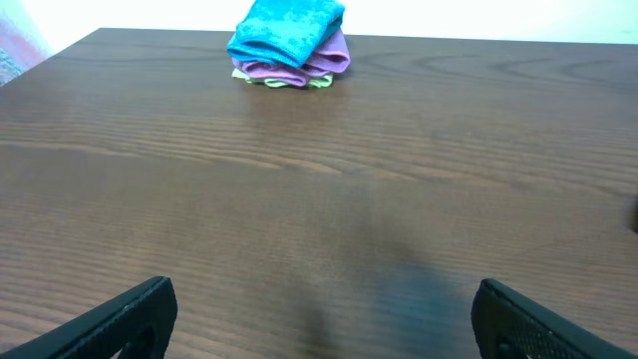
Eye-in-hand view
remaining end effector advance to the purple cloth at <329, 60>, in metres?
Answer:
~0.38 metres
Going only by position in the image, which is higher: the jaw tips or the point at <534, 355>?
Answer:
the jaw tips
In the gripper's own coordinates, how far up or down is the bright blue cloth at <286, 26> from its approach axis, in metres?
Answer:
up: 0.07 metres
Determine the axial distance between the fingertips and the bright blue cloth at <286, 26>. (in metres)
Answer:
~0.36 metres
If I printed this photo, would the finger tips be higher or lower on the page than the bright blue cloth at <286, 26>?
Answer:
lower
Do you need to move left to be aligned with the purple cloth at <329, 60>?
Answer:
no
